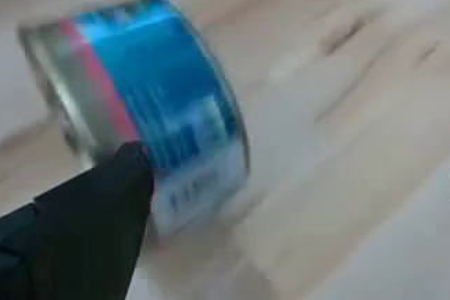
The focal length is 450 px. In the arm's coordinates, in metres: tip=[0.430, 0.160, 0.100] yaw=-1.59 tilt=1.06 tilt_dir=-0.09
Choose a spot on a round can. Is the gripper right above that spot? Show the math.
Round can: at (134, 84)
Going straight down, the gripper lands at: (265, 278)
Gap right in the picture ≈ -0.046 m
Gap up in the picture ≈ 0.027 m
Picture right, in the arm's axes = (cos(yaw), sin(yaw)) = (cos(-1.59), sin(-1.59)) = (-0.019, -1.000)
Picture up, in the arm's axes = (-sin(yaw), cos(yaw)) = (1.000, -0.019)
Move = gap right × picture right + gap up × picture up = -0.046 × (-0.019, -1.000) + 0.027 × (1.000, -0.019) = (0.028, 0.045) m
Target = tip + move = (0.430, 0.160) + (0.028, 0.045) = (0.458, 0.205) m
Distance to move = √(0.028² + 0.045²) = 0.053 m
Lined up (within 0.02 m)? 0.053 ≥ 0.02, so no
